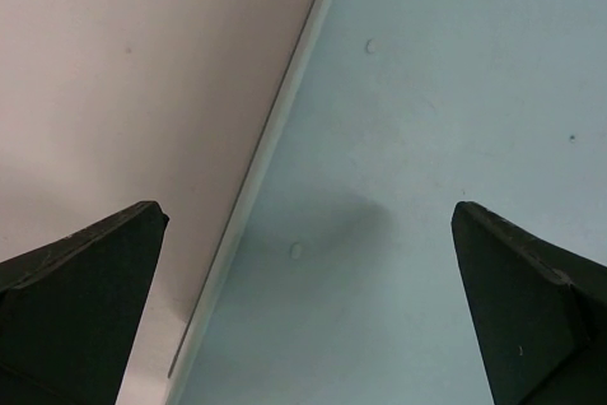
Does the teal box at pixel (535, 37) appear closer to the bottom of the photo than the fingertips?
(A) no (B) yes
A
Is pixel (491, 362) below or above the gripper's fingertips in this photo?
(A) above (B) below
B
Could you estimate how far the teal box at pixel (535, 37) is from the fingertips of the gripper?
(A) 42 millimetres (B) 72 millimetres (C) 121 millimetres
C
